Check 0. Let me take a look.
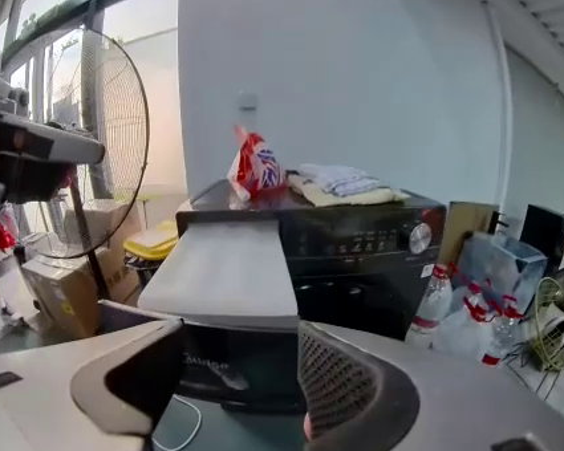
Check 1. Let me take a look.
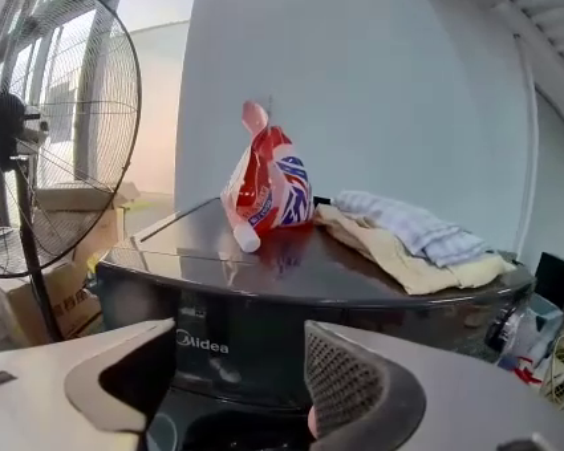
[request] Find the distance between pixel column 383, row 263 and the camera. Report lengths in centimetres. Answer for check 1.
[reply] 19.0
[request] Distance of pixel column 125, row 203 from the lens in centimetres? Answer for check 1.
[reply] 97.2
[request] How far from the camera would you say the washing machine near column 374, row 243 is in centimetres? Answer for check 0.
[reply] 40.3
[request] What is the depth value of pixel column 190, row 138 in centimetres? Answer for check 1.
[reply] 79.1
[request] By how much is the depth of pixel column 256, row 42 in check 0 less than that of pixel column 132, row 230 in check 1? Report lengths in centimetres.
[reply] 20.1
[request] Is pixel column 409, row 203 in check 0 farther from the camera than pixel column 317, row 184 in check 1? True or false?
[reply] False
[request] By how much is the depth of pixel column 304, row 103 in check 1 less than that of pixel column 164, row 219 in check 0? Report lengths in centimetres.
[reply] 49.2
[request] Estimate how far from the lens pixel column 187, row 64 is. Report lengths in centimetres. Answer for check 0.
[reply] 84.1
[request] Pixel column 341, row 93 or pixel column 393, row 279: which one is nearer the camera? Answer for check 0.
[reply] pixel column 393, row 279
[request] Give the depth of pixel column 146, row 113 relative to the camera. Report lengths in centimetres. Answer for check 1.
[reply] 101.0
